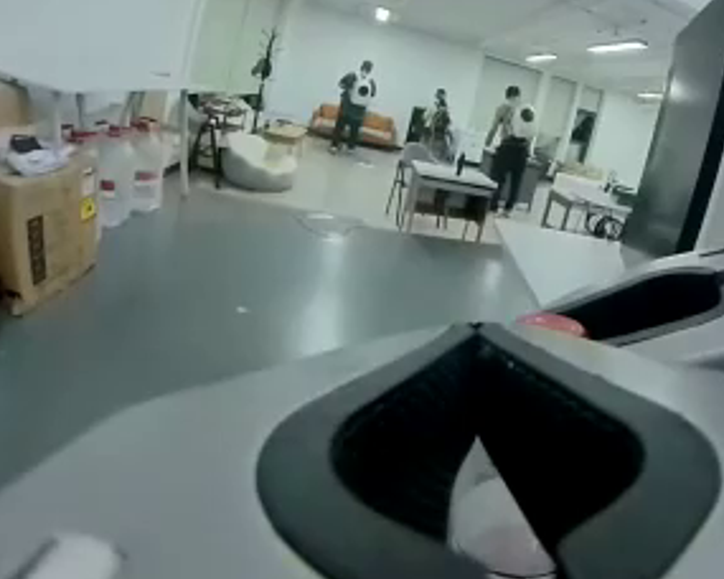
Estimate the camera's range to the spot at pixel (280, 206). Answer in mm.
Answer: Estimated at 3374 millimeters.
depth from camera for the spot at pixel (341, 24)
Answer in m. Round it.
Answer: Maybe 5.05 meters.
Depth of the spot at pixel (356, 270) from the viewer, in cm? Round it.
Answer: Estimated at 226 centimeters.
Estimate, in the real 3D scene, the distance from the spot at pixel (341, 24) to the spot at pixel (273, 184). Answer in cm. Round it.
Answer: Estimated: 315 centimeters.
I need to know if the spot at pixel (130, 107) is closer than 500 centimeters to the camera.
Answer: yes
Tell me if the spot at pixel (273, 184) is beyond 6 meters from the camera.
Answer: no
